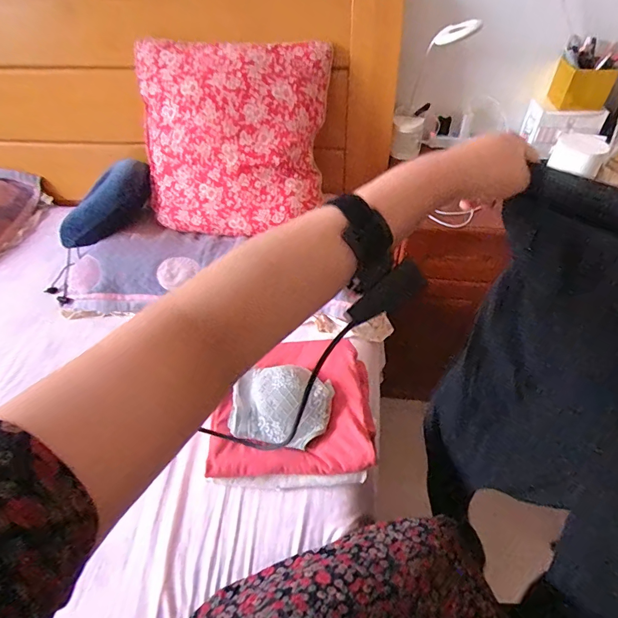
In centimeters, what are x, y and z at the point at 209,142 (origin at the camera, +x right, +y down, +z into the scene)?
(-22.4, -37.6, 92.2)

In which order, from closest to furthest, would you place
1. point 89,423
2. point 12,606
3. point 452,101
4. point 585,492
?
point 12,606 < point 89,423 < point 585,492 < point 452,101

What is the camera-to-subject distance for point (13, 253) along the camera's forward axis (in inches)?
47.30

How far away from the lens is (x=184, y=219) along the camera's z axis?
1035 millimetres

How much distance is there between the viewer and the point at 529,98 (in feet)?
3.624

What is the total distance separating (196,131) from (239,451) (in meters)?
0.696

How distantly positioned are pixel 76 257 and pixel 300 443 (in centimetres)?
81.3

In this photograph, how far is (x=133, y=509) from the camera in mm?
647

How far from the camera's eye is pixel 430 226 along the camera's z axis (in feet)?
2.939

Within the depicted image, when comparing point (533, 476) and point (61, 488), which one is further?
point (533, 476)

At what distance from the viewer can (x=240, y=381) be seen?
744mm

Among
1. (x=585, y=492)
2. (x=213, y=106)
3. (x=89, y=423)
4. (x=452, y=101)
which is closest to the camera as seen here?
(x=89, y=423)

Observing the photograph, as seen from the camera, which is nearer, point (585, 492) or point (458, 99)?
point (585, 492)

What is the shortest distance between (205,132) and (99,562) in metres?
0.843

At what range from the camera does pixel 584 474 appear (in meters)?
0.554

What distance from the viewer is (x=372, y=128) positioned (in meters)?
1.041

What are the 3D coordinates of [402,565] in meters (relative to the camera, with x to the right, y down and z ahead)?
(0.132, 0.364, 0.578)

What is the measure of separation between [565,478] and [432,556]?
21.9 centimetres

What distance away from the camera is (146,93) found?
98.3cm

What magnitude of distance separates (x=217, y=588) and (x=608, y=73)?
1328 mm

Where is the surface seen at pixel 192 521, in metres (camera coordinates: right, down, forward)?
(-0.189, 0.346, 0.665)

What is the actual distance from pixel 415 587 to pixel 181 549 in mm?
355

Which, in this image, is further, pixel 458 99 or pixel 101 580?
pixel 458 99
